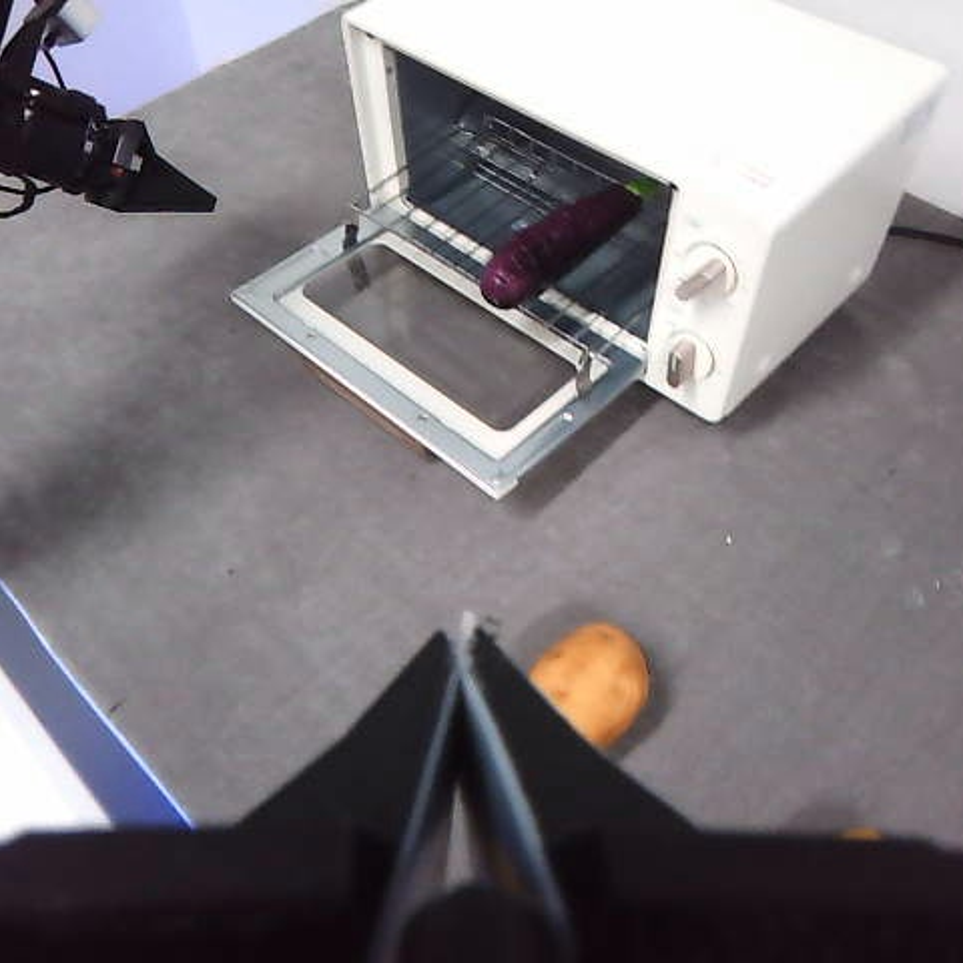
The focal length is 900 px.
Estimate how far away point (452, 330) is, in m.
0.739
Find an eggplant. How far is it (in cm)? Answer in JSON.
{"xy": [548, 249], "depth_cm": 62.3}
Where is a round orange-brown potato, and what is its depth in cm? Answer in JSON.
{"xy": [592, 673], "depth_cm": 50.5}
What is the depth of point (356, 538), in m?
0.627
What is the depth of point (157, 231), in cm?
82.2
